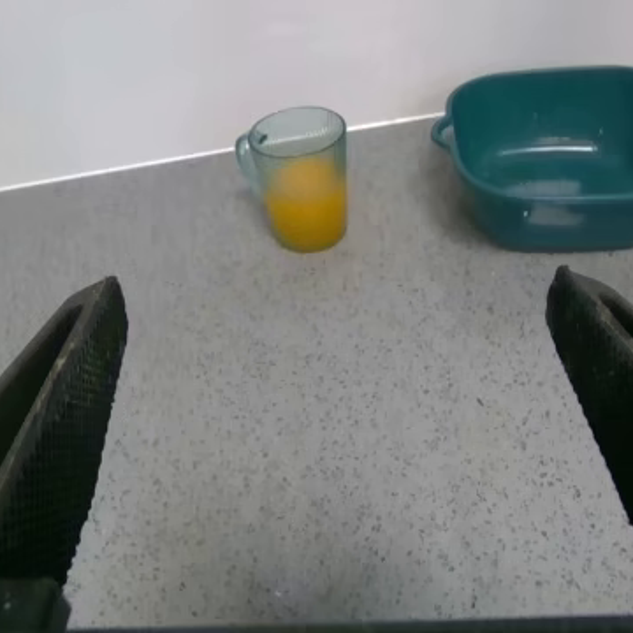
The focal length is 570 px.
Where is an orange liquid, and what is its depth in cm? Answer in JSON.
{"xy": [306, 208], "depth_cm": 49.5}
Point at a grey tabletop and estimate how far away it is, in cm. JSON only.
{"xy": [324, 387], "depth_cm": 42.8}
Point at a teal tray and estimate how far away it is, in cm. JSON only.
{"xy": [584, 157], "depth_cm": 56.6}
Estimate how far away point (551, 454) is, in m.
0.367
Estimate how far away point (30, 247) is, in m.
0.605
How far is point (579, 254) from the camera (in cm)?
48.6
